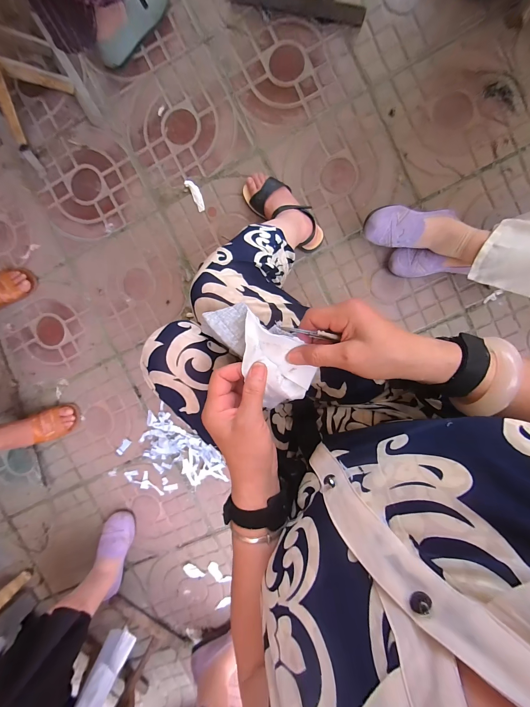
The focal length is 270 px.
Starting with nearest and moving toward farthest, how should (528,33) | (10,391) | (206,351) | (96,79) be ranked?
(206,351), (528,33), (96,79), (10,391)

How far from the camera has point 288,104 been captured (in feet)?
2.23

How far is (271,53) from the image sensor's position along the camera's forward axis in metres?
0.67

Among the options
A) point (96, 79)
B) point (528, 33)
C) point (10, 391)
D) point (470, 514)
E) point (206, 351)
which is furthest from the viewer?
point (10, 391)

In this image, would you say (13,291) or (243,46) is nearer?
(243,46)

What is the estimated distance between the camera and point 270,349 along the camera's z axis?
11.11 inches

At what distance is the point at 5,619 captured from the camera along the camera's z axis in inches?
33.42

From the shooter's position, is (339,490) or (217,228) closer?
(339,490)

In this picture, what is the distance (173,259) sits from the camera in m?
0.76

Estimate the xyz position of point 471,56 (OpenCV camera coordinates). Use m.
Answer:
(0.465, -0.670, 0.616)

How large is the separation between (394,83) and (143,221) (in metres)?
0.70

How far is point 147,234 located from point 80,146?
0.954ft

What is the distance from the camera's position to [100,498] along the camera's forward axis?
2.833 feet

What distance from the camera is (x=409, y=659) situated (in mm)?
144

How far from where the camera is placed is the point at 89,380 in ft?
2.67

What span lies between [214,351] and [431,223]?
0.52 metres

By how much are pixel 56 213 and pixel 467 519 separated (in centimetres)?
102.6

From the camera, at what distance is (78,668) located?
2.977 feet

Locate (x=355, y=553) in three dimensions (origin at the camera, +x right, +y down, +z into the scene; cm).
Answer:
(6.2, 13.7, 18.8)

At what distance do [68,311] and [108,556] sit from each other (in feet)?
2.37

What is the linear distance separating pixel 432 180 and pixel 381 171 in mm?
122

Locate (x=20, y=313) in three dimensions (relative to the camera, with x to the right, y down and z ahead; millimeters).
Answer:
(-721, -119, 805)

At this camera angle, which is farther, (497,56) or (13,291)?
(13,291)
